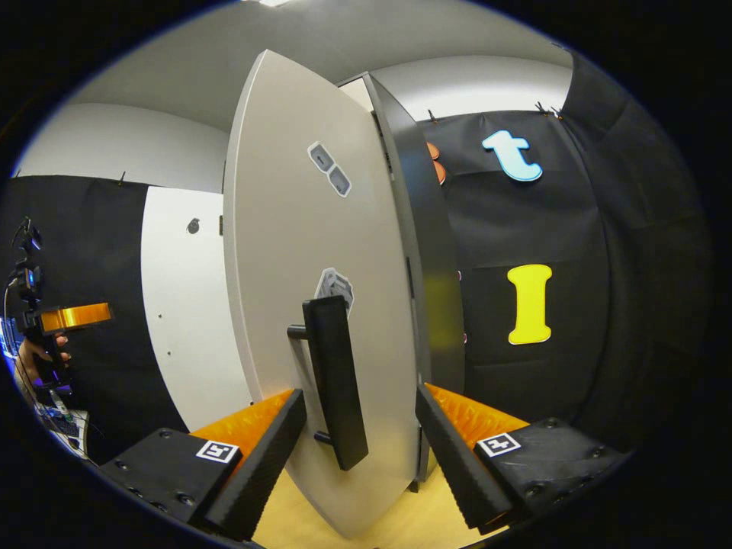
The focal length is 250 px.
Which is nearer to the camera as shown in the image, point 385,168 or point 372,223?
point 372,223

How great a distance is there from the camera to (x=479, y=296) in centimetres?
71.2

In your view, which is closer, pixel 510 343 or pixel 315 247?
pixel 315 247

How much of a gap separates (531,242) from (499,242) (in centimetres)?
11.1

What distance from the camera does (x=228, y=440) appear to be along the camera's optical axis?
6.7cm

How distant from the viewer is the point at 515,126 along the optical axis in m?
0.646

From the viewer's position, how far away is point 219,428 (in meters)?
0.075

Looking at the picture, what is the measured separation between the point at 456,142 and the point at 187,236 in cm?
94.0

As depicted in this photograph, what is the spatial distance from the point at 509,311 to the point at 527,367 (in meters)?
0.232

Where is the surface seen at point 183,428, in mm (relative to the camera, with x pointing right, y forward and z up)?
(-443, 348, -432)

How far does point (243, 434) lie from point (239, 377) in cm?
58.4

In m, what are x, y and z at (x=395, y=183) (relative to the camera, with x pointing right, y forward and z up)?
(0.038, 0.286, 0.130)

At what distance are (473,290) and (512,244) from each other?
21.6cm

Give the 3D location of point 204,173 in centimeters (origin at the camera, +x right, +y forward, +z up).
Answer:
(-137.8, 160.5, 101.6)

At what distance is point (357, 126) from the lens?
246mm

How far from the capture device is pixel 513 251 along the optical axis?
2.193 feet

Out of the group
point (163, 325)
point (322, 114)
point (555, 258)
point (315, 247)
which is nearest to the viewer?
point (315, 247)

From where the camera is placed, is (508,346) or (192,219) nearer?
(192,219)

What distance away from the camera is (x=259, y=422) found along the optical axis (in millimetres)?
87

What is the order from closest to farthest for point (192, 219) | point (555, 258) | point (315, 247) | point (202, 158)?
point (315, 247) < point (192, 219) < point (555, 258) < point (202, 158)

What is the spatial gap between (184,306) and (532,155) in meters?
1.192

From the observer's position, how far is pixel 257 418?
3.50 inches

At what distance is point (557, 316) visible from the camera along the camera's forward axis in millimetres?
594
